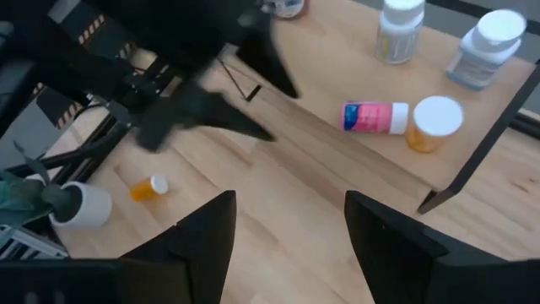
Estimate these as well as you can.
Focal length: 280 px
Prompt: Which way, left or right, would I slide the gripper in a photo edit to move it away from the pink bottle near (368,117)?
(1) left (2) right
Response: 1

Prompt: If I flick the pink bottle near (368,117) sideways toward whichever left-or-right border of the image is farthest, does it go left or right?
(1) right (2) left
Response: 2

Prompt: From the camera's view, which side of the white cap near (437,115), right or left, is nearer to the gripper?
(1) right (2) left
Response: 2

